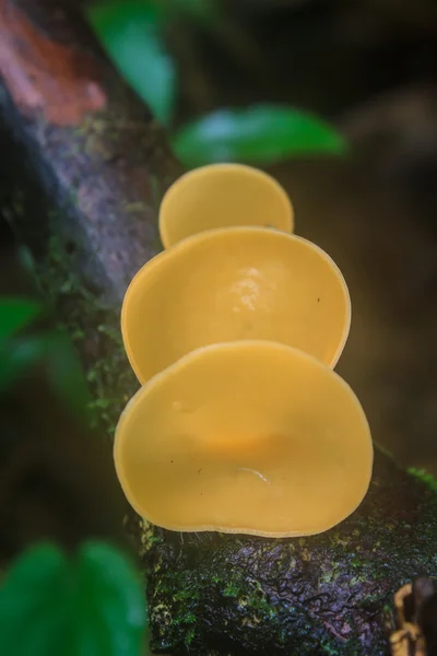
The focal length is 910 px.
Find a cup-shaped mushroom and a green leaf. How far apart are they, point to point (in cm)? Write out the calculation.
Cup-shaped mushroom: pixel (245, 443), depth ≈ 11.7 cm
Green leaf: pixel (256, 136), depth ≈ 20.3 cm
Difference across the image ≈ 5.8 cm
Depth difference = 20.3 − 11.7 = 8.6 cm
Straight-line distance = √(difference across the image² + depth difference²) = √(5.8² + 8.6²) = 10.4 cm
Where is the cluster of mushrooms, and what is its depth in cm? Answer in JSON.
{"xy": [238, 367], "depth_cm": 11.1}
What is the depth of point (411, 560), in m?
0.117
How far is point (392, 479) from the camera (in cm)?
12.9
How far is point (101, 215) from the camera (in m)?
0.155
